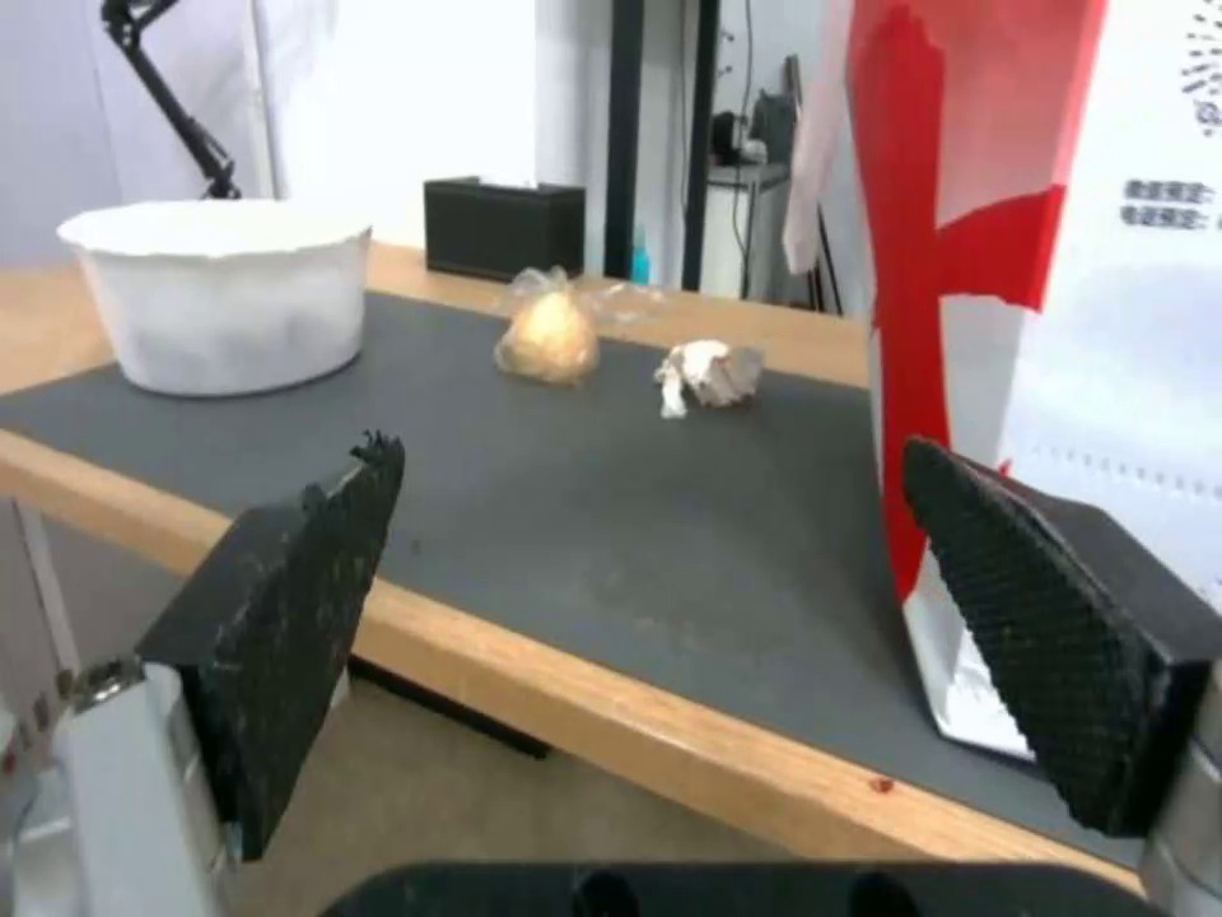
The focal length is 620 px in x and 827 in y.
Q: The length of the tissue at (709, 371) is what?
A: I'd guess 85 mm.
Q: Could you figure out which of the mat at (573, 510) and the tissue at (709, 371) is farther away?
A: The tissue is the farther one.
